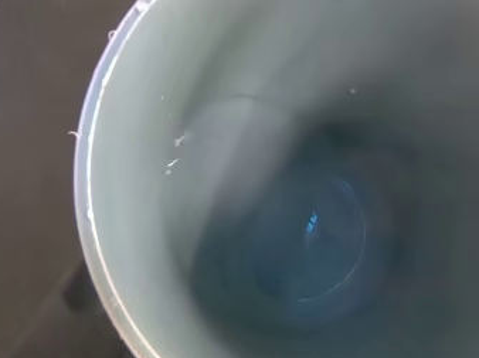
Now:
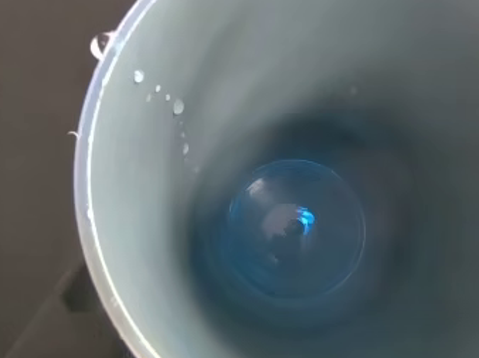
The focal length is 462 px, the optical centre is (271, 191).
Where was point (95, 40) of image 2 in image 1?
hidden
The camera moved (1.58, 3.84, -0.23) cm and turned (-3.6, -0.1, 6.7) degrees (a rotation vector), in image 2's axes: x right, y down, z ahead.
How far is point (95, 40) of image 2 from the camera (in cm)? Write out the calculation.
Same point in image 1: hidden, so can't triangulate
Depth by eye: about 29.1 cm
